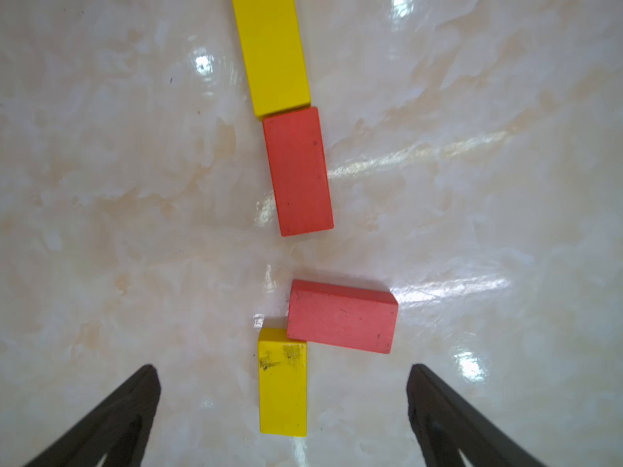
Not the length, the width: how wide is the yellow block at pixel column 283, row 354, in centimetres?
3.0cm
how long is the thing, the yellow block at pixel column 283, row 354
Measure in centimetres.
6.8cm
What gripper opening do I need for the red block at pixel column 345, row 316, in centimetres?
3.3cm
